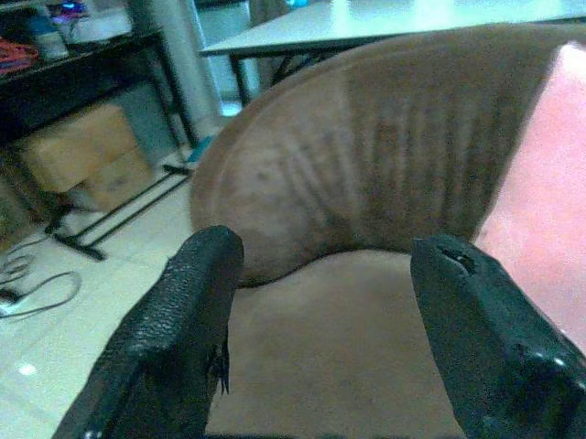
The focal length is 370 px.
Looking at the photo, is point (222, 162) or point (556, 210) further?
point (222, 162)

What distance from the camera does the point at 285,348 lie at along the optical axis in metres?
0.562

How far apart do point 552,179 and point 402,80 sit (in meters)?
0.314

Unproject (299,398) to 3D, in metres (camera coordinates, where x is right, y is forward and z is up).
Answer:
(0.001, 0.495, -0.239)

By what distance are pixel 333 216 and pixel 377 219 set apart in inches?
3.23

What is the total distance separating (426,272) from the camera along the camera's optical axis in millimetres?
90

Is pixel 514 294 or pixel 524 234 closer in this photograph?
pixel 514 294

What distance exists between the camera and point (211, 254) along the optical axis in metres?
0.080

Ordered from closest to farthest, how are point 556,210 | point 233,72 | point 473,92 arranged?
point 556,210 < point 473,92 < point 233,72

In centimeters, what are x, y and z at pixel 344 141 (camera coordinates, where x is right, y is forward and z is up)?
(8.2, 66.7, 13.6)

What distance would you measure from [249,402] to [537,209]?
0.431 meters

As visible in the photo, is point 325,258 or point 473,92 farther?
point 325,258

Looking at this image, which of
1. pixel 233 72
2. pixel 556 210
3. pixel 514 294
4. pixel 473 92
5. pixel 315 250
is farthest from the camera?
pixel 233 72

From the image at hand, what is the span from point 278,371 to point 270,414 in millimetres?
60

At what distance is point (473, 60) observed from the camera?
584mm

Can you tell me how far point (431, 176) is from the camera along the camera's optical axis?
629mm

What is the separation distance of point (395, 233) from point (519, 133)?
261mm

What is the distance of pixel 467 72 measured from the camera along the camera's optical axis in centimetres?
58.7

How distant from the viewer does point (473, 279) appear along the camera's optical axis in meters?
0.073

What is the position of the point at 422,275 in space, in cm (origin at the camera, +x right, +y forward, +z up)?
(3.1, 9.3, -1.4)

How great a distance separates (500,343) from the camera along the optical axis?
61 millimetres

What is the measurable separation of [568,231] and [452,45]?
0.371m

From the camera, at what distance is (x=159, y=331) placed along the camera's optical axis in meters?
0.061
